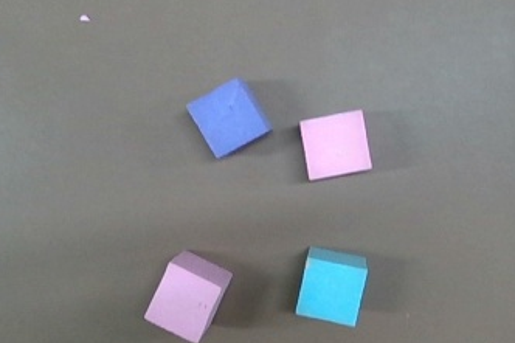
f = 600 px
Q1. Judging by the image, how wide do you think the light pink block at <183, 308> is? Measure in centimetres.
A1. ~6.1 centimeters.

